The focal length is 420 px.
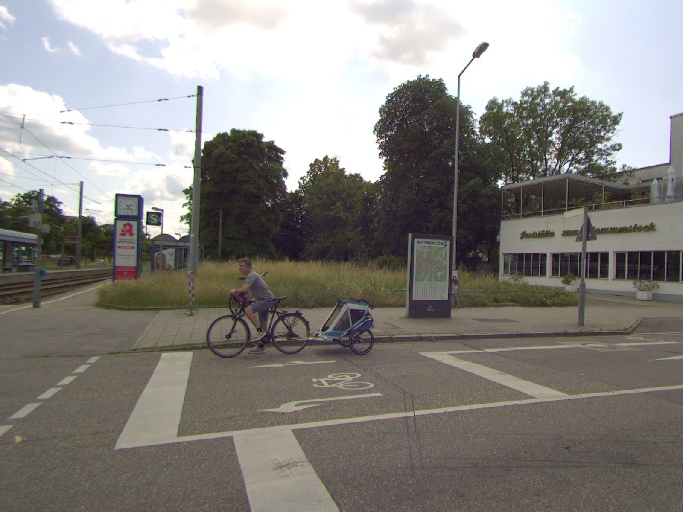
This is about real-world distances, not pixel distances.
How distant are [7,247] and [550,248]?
40.0 meters

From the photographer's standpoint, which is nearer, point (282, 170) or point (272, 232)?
point (282, 170)

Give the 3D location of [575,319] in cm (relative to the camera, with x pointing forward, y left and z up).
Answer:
(1190, -688, -178)

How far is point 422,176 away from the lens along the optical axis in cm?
3469

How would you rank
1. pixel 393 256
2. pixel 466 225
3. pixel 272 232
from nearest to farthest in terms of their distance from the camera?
pixel 466 225 < pixel 393 256 < pixel 272 232

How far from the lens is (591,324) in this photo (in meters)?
11.1

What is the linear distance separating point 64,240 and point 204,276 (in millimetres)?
52564

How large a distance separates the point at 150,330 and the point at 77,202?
50844 mm

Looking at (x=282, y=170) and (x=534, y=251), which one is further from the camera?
(x=282, y=170)

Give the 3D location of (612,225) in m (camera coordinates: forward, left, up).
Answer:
(23.05, -15.49, 1.66)

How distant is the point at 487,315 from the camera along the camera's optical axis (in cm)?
1205

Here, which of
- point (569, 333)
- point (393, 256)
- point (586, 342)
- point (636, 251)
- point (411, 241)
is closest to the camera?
point (586, 342)

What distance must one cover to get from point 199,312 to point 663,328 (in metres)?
12.9

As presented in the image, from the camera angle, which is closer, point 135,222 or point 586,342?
point 586,342

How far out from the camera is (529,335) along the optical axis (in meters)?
9.51

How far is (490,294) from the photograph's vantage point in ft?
53.1

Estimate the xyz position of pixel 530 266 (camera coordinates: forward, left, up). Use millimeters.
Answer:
(32457, -15014, -824)

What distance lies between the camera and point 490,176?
3688 cm

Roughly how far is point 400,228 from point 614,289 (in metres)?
18.4

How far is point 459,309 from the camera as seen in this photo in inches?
508

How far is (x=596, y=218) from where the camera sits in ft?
78.6

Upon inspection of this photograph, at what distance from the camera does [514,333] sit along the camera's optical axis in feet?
32.4

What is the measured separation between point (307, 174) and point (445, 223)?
45.6m
